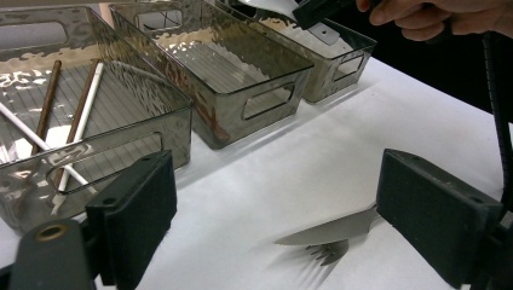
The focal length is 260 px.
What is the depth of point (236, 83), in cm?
40.8
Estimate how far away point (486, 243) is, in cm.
6.4
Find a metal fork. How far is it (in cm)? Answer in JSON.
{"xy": [332, 250], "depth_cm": 23.7}
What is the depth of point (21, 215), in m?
0.182
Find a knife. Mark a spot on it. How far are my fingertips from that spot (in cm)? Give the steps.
Where the fingertips would meet: at (278, 162), depth ≈ 11.4 cm
Knife: at (350, 226), depth ≈ 24.1 cm
Forward = object depth − fingertip depth = 24.1 − 11.4 = 12.7 cm
Right of the fingertips ≈ 7.7 cm
Down from the fingertips ≈ 6.7 cm
Straight-line distance = √(forward² + right² + down²) = √(12.7² + 7.7² + 6.7²) = 16.3 cm
